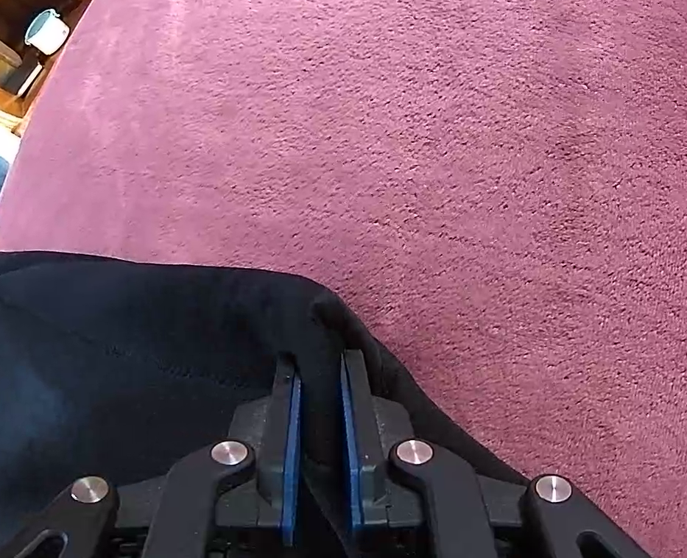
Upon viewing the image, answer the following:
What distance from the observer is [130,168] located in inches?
6.47

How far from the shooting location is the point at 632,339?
0.090 m

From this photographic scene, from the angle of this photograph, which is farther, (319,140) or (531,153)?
(319,140)

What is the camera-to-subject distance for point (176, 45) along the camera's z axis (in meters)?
0.176

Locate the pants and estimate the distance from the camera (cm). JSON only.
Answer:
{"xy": [115, 364], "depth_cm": 12.3}

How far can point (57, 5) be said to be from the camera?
0.928 metres

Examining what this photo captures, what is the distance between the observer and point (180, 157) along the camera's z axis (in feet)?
0.504

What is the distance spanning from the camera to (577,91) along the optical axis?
0.352ft

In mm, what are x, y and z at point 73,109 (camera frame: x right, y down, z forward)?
(-147, -91, 203)

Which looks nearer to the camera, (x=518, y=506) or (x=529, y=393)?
(x=518, y=506)

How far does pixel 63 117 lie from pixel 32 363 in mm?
145

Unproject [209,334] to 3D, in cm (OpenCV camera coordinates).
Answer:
(-3.4, 1.5, 11.2)

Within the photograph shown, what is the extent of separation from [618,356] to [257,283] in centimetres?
8.9

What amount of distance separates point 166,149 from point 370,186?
8.6 centimetres

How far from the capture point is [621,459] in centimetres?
8.5

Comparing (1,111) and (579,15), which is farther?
(1,111)

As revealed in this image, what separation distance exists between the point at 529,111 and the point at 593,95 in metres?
0.021

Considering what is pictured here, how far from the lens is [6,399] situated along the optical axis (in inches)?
5.40
